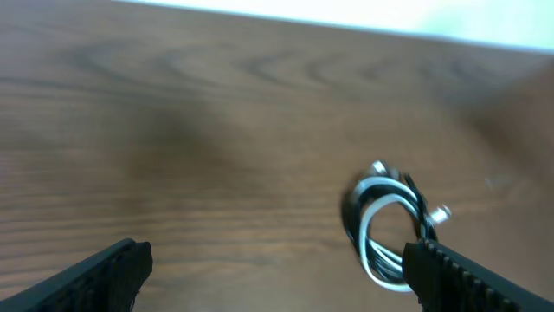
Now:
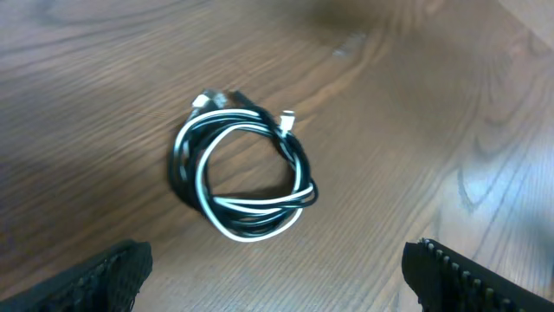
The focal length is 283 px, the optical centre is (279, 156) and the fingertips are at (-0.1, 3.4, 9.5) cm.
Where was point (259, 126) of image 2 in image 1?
[413, 206]
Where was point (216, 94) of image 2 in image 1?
[391, 166]
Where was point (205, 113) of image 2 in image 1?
[381, 176]
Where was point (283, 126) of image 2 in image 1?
[434, 216]
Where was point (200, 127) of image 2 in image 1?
[377, 187]
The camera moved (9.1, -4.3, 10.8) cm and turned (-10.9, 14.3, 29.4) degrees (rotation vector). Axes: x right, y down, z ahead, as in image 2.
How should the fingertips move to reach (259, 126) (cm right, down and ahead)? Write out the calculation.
In image 1: (413, 206)
Lens distortion: small
Corrected for the turn = (413, 206) rotated by (10.9, -14.3, -29.4) degrees = (331, 102)
Shift in x = 331 - 259 = 72 px
Pixels from centre = 331 - 279 = 52 px
Depth = (focal length * move right - pixels from centre * move ahead) / shift = (283 * 9.1 - 52 * 10.8) / 72 = (2575.3 - 561.6) / 72 = 2013.7 / 72 = 28.0 cm
Right of the camera = (x - centre x) * depth / focal length = (259 - 279) * 28.0 / 283 = -2.0 cm
Down from the camera = (y - centre y) * depth / focal length = (126 - 156) * 28.0 / 283 = -3.0 cm
From the fingertips = (right, down, depth) - fingertips = (-2.0, -3.0, 28.0) - (-0.1, 3.4, 9.5) = (-1.9, -6.4, 18.5) cm
If I closed now, would that point be between the fingertips? no
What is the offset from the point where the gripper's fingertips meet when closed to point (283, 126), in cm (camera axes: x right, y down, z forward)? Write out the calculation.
In image 1: (434, 216)
Lens distortion: small
Corrected for the turn = (434, 216) rotated by (10.9, -14.3, -29.4) degrees = (350, 102)
Shift in x = 350 - 283 = 67 px
Pixels from centre = 350 - 279 = 71 px
Depth = (focal length * move right - pixels from centre * move ahead) / shift = (283 * 9.1 - 71 * 10.8) / 67 = (2575.3 - 766.8) / 67 = 1808.5 / 67 = 27.0 cm
Right of the camera = (x - centre x) * depth / focal length = (283 - 279) * 27.0 / 283 = 0.4 cm
Down from the camera = (y - centre y) * depth / focal length = (126 - 156) * 27.0 / 283 = -2.9 cm
From the fingertips = (right, down, depth) - fingertips = (0.4, -2.9, 27.0) - (-0.1, 3.4, 9.5) = (0.5, -6.3, 17.5) cm
If I closed now, would that point be between the fingertips? no
